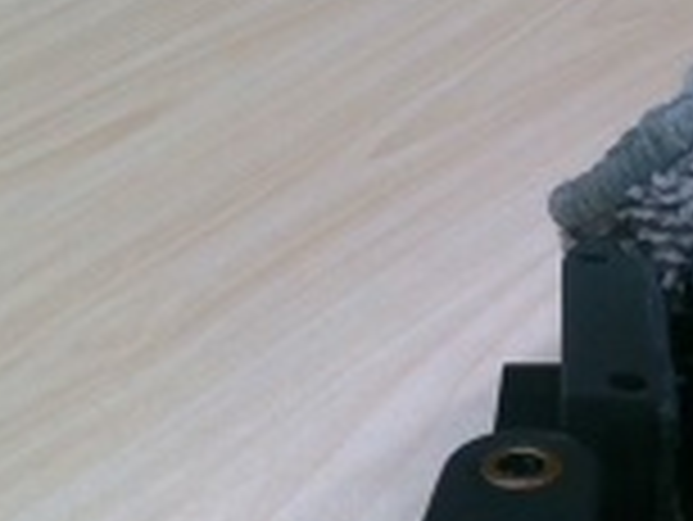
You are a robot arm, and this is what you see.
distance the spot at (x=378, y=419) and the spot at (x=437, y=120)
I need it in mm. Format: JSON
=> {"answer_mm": 88}
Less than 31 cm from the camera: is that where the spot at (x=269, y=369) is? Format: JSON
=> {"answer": true}
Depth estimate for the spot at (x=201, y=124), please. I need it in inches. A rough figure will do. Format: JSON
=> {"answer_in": 11}
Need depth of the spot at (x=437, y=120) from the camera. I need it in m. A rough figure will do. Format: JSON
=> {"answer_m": 0.27}
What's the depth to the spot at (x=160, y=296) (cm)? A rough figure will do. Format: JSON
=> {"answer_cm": 25}
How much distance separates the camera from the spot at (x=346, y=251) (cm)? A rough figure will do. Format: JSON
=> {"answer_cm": 25}
